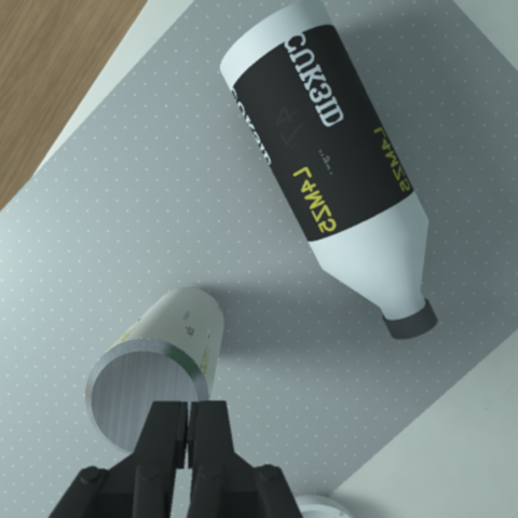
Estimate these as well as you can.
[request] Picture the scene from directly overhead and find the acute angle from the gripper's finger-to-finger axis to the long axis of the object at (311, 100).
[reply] around 62°
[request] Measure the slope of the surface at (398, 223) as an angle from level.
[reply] around 16°
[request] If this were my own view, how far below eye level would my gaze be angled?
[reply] around 84°
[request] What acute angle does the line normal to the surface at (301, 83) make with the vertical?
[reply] around 6°
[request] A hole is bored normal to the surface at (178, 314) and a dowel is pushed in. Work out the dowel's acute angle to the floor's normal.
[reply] around 90°
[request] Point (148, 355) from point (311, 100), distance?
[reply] around 6.0 inches
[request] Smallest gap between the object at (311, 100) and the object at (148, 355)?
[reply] around 2.9 inches
